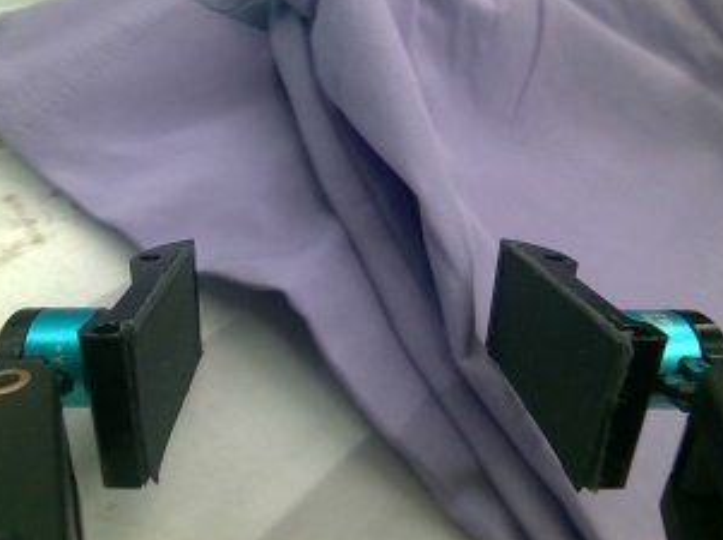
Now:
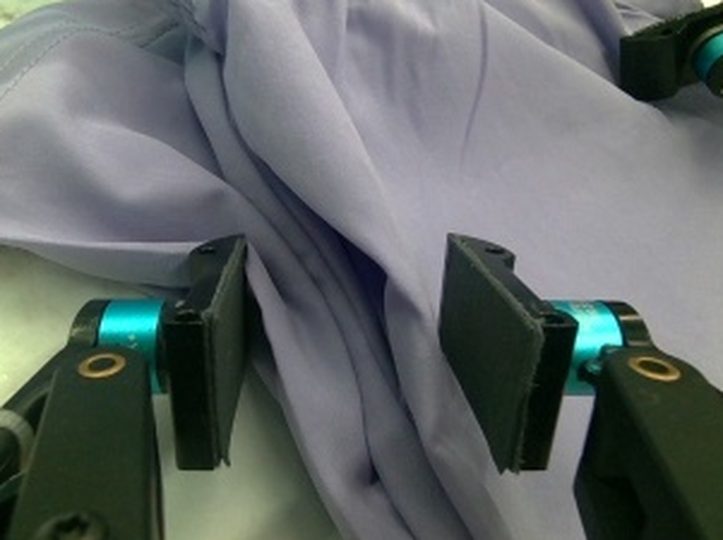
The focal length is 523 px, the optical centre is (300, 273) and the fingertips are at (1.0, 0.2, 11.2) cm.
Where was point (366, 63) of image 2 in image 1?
[433, 34]
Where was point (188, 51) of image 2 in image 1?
[273, 17]
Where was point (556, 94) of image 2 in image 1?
[605, 71]
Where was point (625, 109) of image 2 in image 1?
[675, 88]
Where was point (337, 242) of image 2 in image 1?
[403, 198]
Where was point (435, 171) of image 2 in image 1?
[487, 137]
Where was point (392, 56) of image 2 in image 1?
[456, 29]
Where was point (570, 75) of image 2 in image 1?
[620, 53]
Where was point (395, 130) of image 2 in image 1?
[454, 98]
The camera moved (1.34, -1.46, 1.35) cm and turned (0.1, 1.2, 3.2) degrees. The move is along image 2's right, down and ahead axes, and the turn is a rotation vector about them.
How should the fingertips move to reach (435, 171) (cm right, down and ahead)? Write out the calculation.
In image 1: (487, 137)
Lens distortion: small
With the camera's turn undone = (487, 137) rotated by (-0.1, -1.2, -3.2) degrees = (467, 129)
Disparity in y = 129 − 171 = -42 px
Pixels from centre = 129 − 273 = -144 px
Depth = (focal length × move down − pixels from centre × move ahead) ÷ disparity = (523 × (-1.46) − (-144) × 1.35) ÷ (-42) = (-763.58 − (-194.4)) ÷ (-42) = -569.18 ÷ (-42) = 13.6 cm
Right of the camera = (x − centre x) × depth ÷ focal length = (435 − 300) × 13.6 ÷ 523 = 3.5 cm
Down from the camera = (y − centre y) × depth ÷ focal length = (171 − 273) × 13.6 ÷ 523 = -2.7 cm
Offset = (right, down, depth) − fingertips = (3.5, -2.7, 13.6) − (1.0, 0.2, 11.2) = (2.5, -2.9, 2.4) cm
Between the fingers? no
